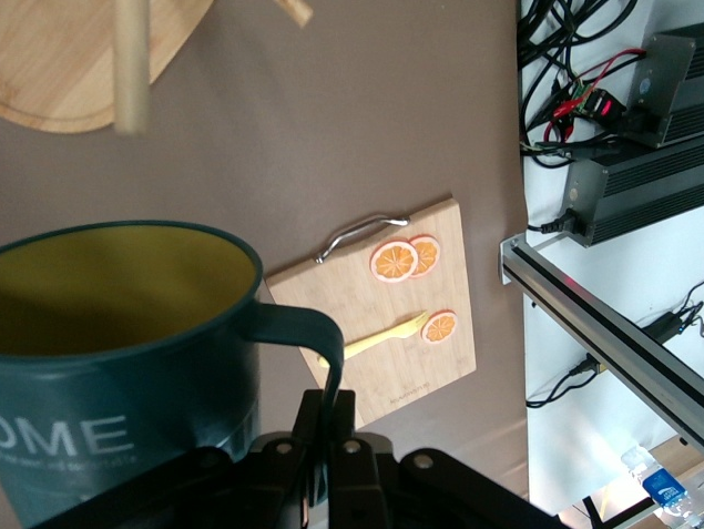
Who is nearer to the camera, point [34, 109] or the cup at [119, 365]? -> The cup at [119, 365].
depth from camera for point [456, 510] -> 9.4 cm.
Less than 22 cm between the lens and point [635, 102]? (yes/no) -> No.
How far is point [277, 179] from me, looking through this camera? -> 42.2 cm.
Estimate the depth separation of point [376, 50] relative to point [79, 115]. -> 6.0 cm.
